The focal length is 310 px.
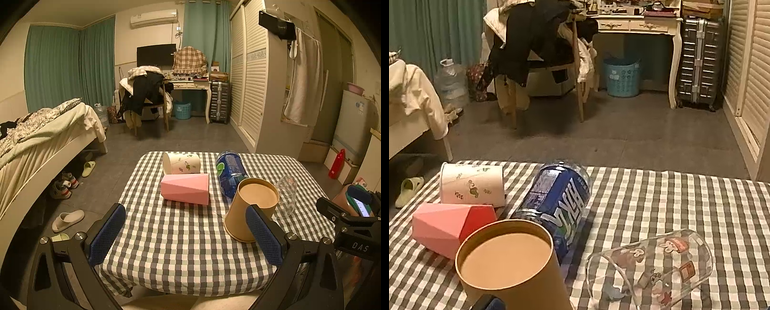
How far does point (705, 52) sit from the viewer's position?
6.712 feet

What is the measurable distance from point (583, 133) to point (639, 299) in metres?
1.740

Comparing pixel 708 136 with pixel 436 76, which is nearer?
pixel 708 136

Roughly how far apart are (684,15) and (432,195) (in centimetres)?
219.1

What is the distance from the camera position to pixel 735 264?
10.93 inches

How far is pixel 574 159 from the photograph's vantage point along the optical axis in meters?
1.610

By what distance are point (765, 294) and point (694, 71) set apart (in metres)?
2.144

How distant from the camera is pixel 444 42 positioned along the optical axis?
3195 mm

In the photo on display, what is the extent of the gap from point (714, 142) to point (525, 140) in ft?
3.696

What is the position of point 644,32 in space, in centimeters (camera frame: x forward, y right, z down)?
(211.1, 42.9, -90.3)

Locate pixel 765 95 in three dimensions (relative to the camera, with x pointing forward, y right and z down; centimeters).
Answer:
(134.3, 90.5, -33.7)

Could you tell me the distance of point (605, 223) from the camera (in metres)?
0.358

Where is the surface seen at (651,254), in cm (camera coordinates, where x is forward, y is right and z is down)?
(22.1, 5.4, 7.5)

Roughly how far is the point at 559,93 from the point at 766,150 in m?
1.737

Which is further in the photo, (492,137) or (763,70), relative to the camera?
(492,137)

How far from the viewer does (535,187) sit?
1.044 feet

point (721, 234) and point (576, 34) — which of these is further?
point (576, 34)

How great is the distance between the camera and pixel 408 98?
135.0cm

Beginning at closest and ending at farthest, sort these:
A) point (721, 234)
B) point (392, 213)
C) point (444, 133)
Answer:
point (721, 234) < point (392, 213) < point (444, 133)

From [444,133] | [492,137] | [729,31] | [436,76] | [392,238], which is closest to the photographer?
[392,238]

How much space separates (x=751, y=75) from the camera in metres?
1.622

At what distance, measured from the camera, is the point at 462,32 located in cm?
309.5

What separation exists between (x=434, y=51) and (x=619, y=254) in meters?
3.772
